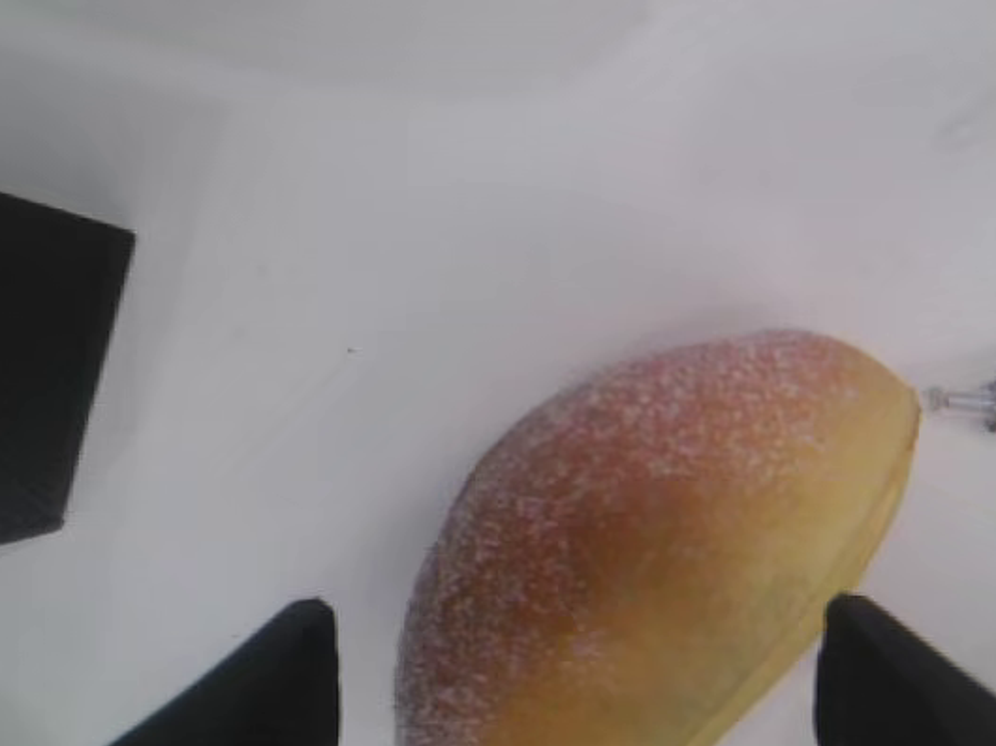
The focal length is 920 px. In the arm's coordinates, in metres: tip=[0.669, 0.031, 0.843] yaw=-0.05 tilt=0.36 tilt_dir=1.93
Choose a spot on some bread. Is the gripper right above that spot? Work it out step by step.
Bread: at (639, 559)
Going straight down, the gripper lands at: (596, 620)
Error right in the image ≈ 0.006 m
Error up in the image ≈ 0.009 m
Image right, in the arm's axes = (cos(yaw), sin(yaw)) = (cos(-0.05), sin(-0.05)) = (0.999, -0.050)
Image up, in the arm's axes = (-sin(yaw), cos(yaw)) = (0.050, 0.999)
Move = error right × image right + error up × image up = 0.006 × (0.999, -0.050) + 0.009 × (0.050, 0.999) = (0.006, 0.009) m
Target = tip + move = (0.669, 0.031) + (0.006, 0.009) = (0.675, 0.040) m
Length of the move = √(0.006² + 0.009²) = 0.011 m
Lined up (within 0.02 m)? 0.011 < 0.02, so yes
